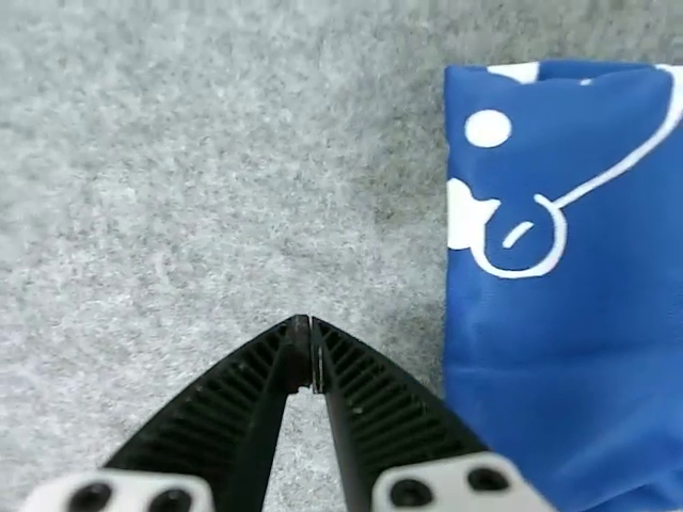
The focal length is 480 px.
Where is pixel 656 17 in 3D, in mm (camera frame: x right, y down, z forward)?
(95, -68, 140)

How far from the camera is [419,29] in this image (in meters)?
0.141

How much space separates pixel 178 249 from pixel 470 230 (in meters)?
0.095

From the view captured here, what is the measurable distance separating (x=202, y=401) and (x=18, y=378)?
125 mm

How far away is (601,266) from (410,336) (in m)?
0.066

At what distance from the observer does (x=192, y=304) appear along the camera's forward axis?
0.170 metres

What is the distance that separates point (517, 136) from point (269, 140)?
73 millimetres

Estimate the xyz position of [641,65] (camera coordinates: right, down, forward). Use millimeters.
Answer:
(86, -51, 133)

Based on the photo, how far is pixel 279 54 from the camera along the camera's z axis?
0.143m

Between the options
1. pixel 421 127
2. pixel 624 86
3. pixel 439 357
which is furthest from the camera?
pixel 439 357

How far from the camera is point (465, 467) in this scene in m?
0.077

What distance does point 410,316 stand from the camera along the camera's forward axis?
171mm

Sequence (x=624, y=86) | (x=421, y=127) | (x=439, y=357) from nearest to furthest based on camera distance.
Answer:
(x=624, y=86) → (x=421, y=127) → (x=439, y=357)

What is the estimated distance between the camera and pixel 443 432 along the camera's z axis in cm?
8.8

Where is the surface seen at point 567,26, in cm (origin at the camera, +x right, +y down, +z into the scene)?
(6.9, -6.5, 14.1)

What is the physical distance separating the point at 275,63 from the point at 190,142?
3.6 centimetres

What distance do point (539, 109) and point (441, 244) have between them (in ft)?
0.168

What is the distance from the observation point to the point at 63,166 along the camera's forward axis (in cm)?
15.5

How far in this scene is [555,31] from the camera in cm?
14.1

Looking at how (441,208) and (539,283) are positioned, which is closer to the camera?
(539,283)

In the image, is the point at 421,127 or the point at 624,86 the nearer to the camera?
the point at 624,86

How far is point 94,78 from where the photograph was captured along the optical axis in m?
0.145

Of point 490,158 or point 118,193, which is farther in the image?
point 118,193
